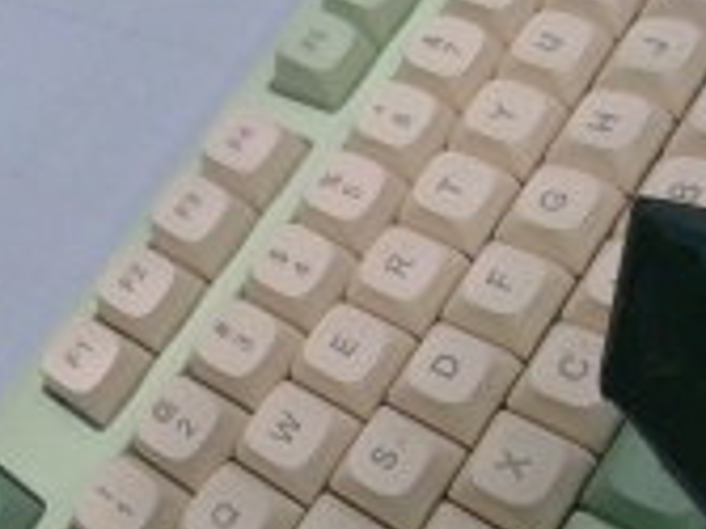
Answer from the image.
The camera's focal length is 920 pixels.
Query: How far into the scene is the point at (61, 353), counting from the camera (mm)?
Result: Looks like 179 mm.
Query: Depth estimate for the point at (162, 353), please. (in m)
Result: Approximately 0.185 m.
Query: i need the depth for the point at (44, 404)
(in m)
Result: It's about 0.186 m away.
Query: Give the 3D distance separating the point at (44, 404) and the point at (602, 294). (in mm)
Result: approx 112 mm
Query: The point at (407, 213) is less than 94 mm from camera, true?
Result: no
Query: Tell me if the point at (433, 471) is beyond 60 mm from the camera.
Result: yes
